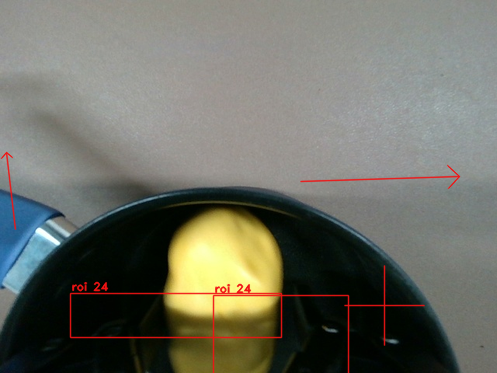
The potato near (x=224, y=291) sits 130 mm from the camera.
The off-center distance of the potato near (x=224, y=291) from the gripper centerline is 1 mm to the left.
